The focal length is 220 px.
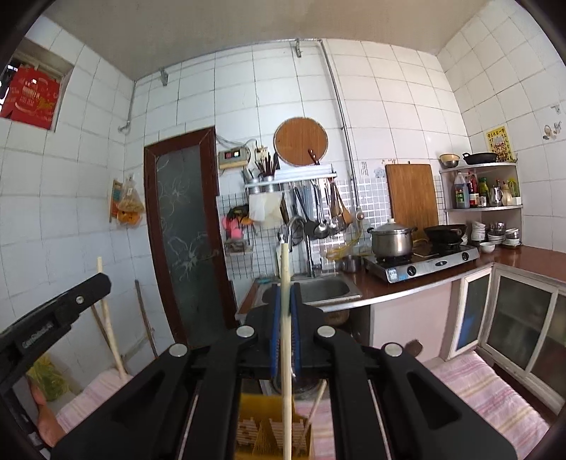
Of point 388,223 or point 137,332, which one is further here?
point 137,332

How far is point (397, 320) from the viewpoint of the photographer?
930mm

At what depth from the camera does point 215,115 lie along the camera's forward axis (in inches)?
55.75

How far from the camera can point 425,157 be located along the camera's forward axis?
1.400 meters

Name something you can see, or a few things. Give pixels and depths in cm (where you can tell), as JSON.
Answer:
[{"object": "dark door", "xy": [188, 230], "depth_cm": 150.0}, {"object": "pink striped cloth", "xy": [488, 393]}, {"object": "pot", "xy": [393, 241], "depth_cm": 103.9}, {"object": "steel sink", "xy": [318, 288], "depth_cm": 113.6}]

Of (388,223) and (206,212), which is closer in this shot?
(388,223)

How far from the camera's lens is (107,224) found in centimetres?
124.8

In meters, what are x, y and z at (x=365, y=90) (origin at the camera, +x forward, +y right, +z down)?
(1.375, 0.647, -1.121)

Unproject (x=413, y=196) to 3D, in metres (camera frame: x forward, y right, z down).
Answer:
(1.397, 0.961, -0.262)

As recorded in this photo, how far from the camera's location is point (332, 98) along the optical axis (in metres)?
1.385

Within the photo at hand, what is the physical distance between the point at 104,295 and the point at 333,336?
16.3 cm

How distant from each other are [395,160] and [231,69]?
1.482 m

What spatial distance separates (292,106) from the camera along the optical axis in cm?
139.9

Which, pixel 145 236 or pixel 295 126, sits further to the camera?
pixel 145 236

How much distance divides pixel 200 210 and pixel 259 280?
0.649 meters

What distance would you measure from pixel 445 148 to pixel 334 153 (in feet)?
3.431

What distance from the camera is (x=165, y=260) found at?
1.521 meters

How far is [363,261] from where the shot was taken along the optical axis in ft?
4.378
